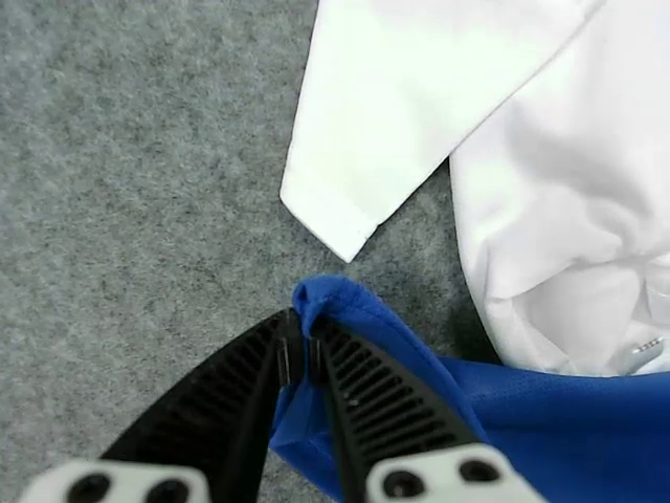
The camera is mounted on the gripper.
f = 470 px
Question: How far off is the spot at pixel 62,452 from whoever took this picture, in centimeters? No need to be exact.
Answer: 18

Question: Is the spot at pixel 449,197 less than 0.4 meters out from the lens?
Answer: Yes

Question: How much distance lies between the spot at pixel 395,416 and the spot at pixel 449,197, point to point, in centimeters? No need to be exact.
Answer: 10

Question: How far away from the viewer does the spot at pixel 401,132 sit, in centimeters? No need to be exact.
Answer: 15

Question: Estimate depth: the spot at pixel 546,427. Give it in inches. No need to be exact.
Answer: 6

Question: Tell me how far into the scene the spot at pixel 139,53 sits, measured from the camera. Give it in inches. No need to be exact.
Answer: 6

